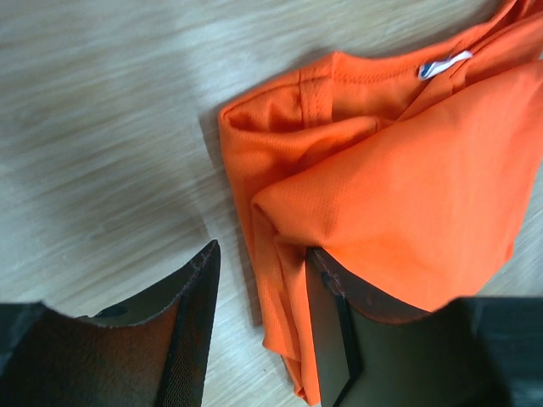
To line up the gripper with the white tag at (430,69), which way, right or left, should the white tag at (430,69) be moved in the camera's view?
Left

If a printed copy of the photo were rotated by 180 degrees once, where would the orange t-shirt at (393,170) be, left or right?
Left

